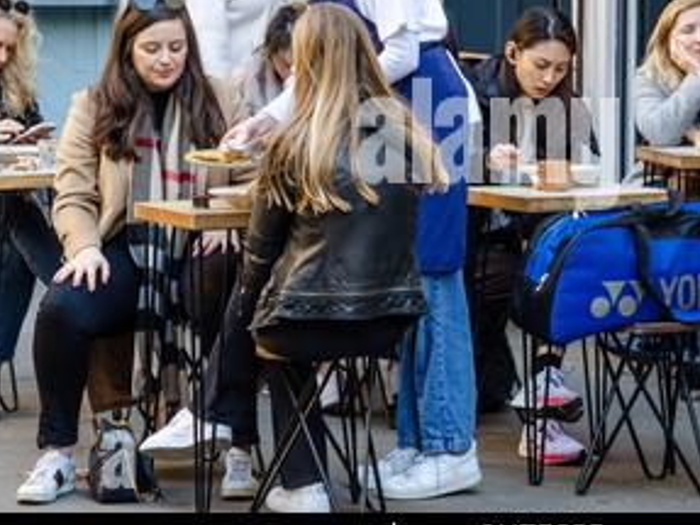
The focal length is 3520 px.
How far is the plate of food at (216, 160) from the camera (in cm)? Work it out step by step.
Edges: (185, 156), (255, 162)
Actual span ≈ 21.3 cm
Apparent span = √((255 - 185)² + (162 - 156)²) = 70 px
Depth = focal length · actual span / apparent span = 3520 · 21.3 / 70 = 1071.1 cm
